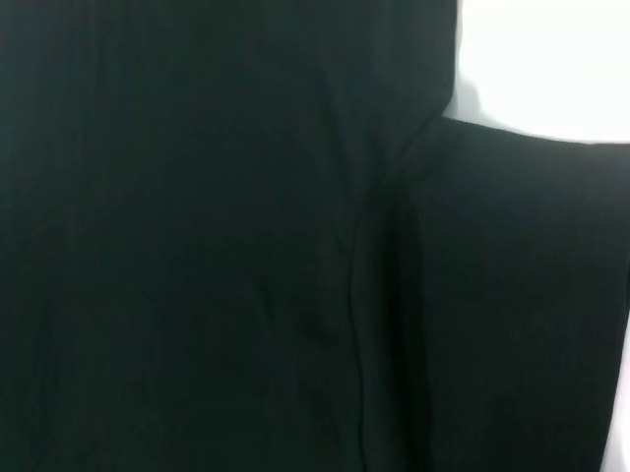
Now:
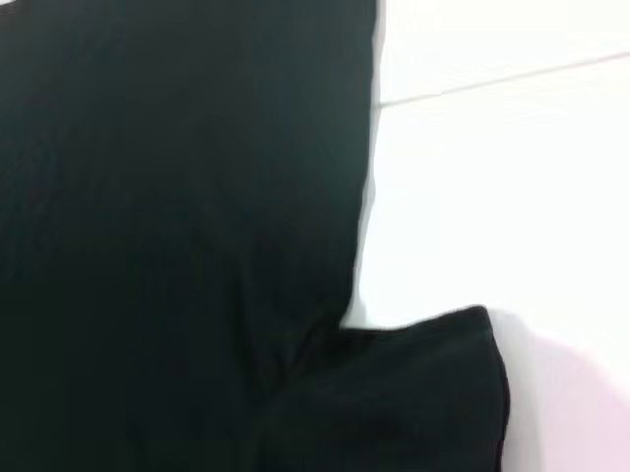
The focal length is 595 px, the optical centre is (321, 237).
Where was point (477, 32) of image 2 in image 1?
out of view
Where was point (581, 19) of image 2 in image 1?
out of view
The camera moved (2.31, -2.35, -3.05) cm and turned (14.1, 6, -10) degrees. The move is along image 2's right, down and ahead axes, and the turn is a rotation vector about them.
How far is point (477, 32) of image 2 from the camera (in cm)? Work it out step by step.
Same point in image 1: out of view, so can't triangulate
Depth ~ 37.1 cm
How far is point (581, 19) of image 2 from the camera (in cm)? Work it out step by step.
Same point in image 1: out of view, so can't triangulate
Depth ~ 34.9 cm
